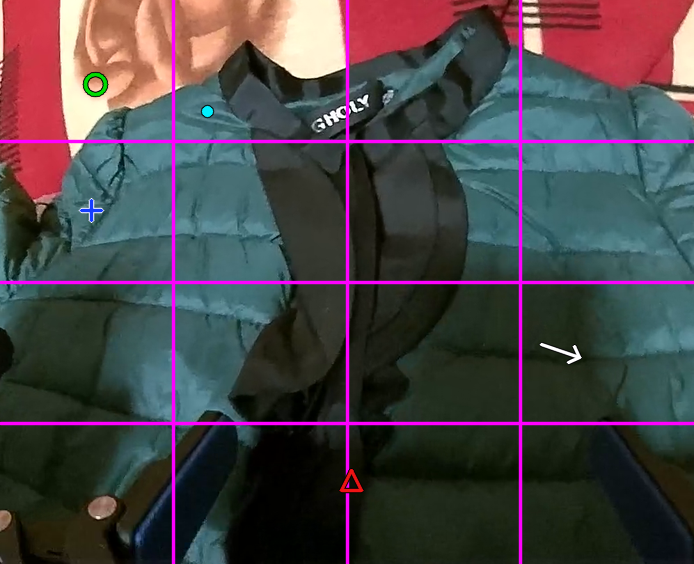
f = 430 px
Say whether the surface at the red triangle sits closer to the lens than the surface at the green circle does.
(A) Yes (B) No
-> A
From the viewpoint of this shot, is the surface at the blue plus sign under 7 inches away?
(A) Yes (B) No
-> B
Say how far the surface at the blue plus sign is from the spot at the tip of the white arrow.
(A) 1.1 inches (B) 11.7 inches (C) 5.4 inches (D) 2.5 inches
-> B
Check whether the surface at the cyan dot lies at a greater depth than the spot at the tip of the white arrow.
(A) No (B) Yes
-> B
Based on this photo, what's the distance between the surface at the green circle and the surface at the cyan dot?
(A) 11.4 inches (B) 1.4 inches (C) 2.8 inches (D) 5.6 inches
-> D
